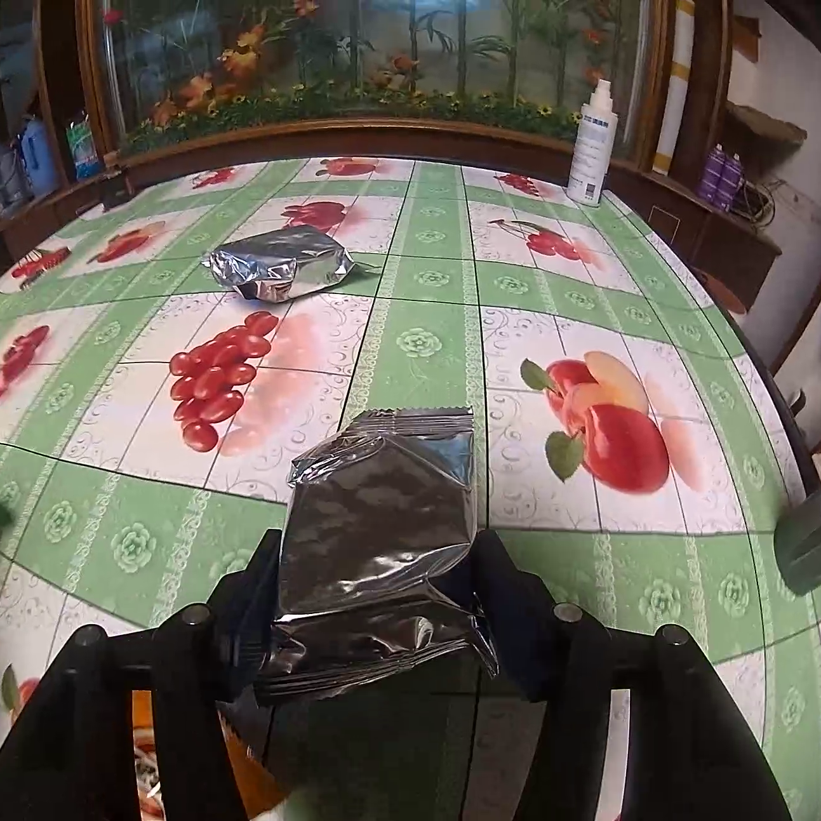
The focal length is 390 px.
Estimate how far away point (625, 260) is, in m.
0.275
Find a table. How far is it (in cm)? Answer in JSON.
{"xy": [432, 343], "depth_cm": 19.1}
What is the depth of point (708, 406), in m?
0.170
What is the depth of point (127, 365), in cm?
18.7
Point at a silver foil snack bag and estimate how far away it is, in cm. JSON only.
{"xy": [381, 540], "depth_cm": 9.7}
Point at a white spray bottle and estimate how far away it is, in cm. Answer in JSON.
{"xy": [591, 153], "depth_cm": 31.4}
